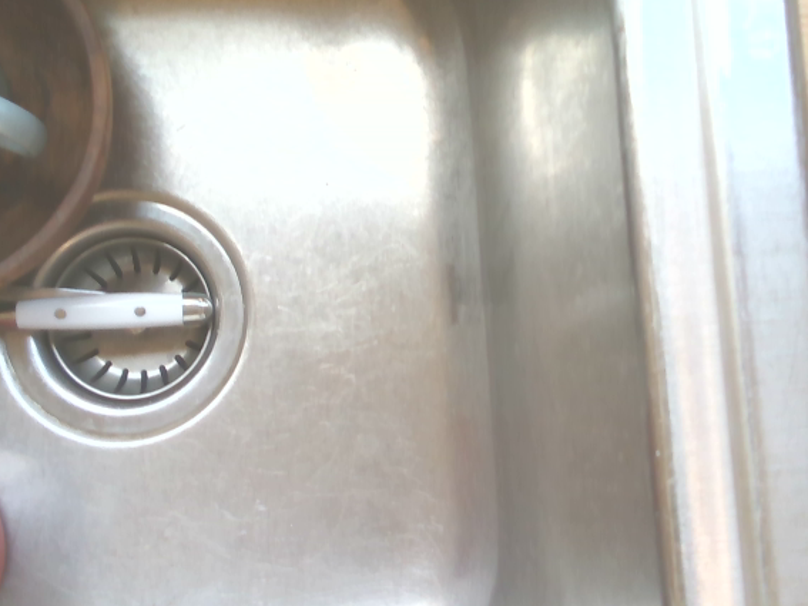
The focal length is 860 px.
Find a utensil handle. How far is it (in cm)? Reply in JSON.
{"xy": [113, 311], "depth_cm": 38.6}
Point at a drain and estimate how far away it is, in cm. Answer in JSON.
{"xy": [126, 365], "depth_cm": 40.1}
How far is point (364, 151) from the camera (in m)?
0.40
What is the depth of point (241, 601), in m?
0.39
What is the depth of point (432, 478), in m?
0.39
